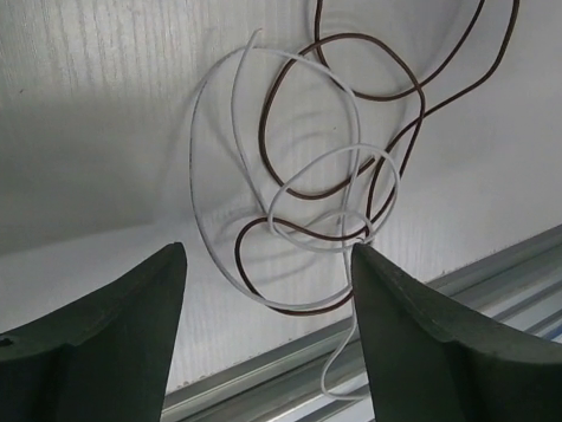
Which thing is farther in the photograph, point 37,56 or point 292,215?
point 292,215

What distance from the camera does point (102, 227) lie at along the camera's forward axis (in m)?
0.148

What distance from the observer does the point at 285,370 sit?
22.2 centimetres

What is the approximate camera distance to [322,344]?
22.8 cm

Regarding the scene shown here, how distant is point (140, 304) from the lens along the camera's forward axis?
0.097 m

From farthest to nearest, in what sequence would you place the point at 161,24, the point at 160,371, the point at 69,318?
the point at 161,24 → the point at 160,371 → the point at 69,318

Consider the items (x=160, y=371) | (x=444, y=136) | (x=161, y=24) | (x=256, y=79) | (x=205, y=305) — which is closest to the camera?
(x=160, y=371)

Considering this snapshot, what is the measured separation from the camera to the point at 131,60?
13.6 cm

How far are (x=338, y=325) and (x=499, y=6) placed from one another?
168 millimetres

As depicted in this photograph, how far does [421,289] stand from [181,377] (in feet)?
0.402

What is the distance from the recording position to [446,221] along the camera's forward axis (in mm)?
246

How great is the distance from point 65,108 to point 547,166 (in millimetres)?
270

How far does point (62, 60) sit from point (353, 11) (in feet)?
0.340

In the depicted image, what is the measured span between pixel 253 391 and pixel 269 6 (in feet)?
0.545

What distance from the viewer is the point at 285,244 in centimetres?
19.2

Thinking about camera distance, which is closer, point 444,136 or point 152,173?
point 152,173

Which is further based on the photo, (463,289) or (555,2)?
(463,289)

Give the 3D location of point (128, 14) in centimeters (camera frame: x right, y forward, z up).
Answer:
(-4.5, 13.1, 5.7)

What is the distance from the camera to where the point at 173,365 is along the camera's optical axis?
18.3 cm

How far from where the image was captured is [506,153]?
25.4cm

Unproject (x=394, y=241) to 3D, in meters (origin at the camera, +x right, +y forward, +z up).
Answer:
(0.054, 0.228, -0.015)

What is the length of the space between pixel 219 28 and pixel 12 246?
0.305 feet

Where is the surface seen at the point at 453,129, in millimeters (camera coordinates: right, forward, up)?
(82, 223, 39)
